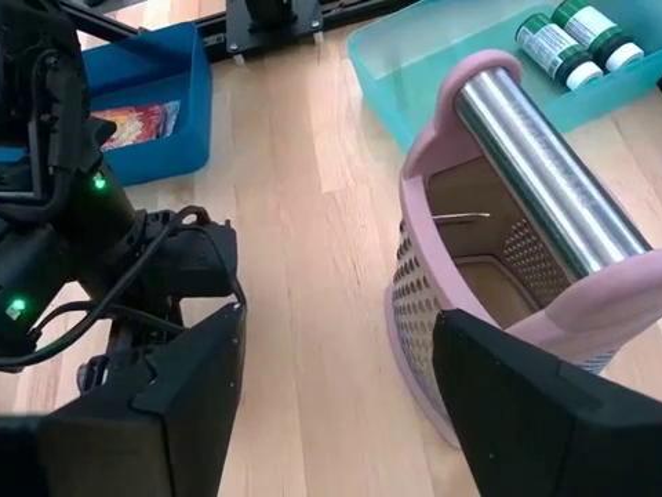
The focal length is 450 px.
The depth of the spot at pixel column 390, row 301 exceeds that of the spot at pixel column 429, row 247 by 0.186m.
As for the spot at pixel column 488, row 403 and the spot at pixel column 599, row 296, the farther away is the spot at pixel column 599, row 296.
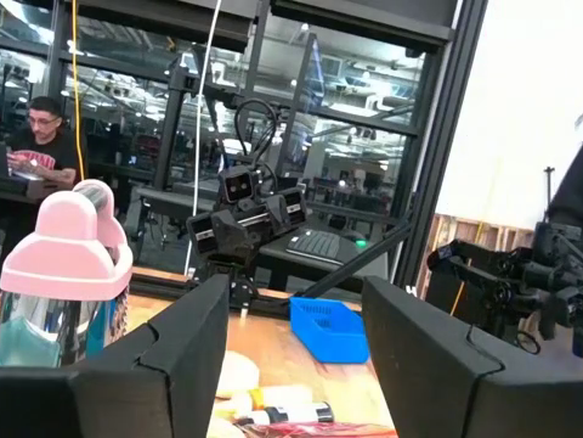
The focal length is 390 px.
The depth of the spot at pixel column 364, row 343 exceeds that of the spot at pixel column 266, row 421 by 0.233m.
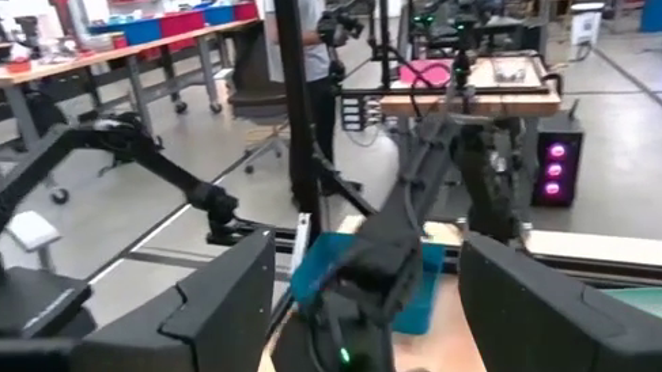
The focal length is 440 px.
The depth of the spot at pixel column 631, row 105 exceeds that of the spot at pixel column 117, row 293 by 1.844m.
